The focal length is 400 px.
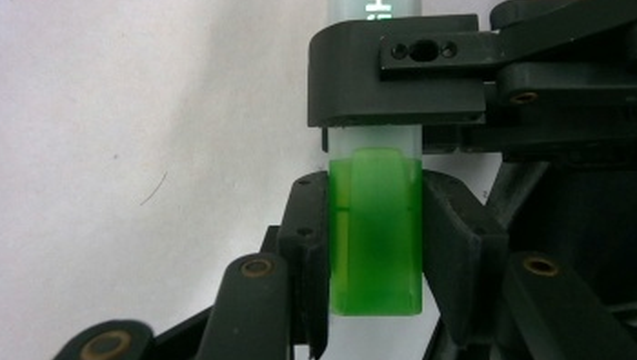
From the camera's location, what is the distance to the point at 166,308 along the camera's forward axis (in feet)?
0.482

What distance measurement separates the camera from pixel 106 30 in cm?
14.3

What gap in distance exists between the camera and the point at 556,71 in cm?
6.5

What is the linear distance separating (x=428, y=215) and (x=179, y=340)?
0.053 m

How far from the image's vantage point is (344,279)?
8.7cm

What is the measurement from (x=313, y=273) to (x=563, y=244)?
22.7 cm

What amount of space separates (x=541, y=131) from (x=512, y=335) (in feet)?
0.178

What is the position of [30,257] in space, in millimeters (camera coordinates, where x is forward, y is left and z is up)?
(138, 97, -26)

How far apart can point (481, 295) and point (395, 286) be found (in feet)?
0.070

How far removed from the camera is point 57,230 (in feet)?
0.459

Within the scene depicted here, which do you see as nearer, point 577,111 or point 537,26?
point 537,26

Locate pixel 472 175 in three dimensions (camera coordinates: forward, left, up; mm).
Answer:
(171, -68, 2)

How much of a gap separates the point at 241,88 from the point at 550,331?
13.1 cm

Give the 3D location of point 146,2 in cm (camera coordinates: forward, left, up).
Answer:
(14.6, 6.2, 6.4)

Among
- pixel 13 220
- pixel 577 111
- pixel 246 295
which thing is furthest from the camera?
pixel 13 220

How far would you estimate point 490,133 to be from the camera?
0.099 m

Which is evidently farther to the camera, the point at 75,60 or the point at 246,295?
the point at 75,60

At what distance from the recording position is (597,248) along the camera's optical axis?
23.9 cm

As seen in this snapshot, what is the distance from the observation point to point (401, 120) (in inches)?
3.02

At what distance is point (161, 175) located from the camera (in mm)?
147

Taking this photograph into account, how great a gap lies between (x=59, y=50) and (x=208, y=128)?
55mm

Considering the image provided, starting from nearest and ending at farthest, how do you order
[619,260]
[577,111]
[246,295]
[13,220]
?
[246,295] < [577,111] < [13,220] < [619,260]

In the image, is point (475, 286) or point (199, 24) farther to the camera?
point (199, 24)
